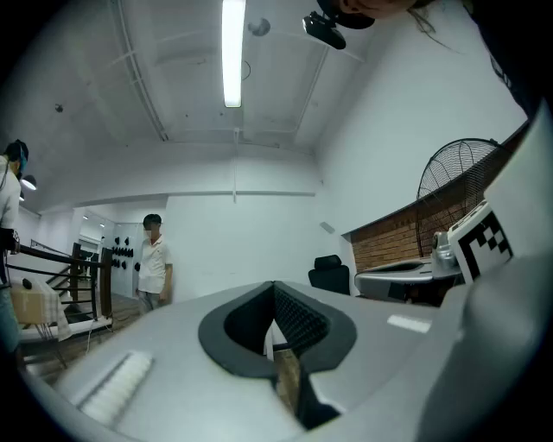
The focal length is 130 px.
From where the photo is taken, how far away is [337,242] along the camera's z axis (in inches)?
67.97

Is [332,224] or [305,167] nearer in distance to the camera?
[332,224]

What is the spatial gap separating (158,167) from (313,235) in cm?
280.1

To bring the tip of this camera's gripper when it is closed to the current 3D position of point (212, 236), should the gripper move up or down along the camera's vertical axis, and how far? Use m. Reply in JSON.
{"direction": "down", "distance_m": 0.184}

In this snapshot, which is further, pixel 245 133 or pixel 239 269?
pixel 245 133

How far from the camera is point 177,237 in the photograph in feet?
4.876

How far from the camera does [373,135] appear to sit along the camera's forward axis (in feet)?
3.587

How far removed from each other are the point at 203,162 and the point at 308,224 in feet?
6.417

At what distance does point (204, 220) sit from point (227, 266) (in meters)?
0.685

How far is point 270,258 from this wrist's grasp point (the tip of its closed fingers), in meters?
1.580

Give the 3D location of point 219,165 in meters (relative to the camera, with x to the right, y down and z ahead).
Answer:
(-0.867, -0.849, 1.934)

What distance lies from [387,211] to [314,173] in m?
1.418

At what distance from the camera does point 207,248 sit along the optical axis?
1.522 meters

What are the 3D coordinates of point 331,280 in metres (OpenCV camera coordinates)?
(0.724, 0.785, 1.467)

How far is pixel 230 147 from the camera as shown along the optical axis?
2.094m

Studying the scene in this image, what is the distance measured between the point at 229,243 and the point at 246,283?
0.538 m

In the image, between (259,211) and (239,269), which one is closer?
(239,269)

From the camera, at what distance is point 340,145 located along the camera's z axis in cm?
166.5

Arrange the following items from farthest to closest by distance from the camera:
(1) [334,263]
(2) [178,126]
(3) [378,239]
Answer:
(2) [178,126] > (1) [334,263] > (3) [378,239]

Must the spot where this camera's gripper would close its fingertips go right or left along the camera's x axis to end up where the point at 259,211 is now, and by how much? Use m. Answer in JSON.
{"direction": "left", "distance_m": 0.207}

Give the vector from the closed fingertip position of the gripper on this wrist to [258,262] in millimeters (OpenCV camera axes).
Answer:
(-195, 502, 1468)

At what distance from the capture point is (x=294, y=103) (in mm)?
1689

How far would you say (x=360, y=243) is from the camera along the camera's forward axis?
1531mm

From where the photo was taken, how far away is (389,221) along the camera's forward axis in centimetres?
112.0

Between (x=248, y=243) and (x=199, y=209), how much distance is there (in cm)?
84.9

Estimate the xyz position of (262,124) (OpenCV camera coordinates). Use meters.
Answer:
(-0.201, -1.645, 2.007)

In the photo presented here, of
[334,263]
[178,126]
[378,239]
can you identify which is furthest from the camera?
[178,126]
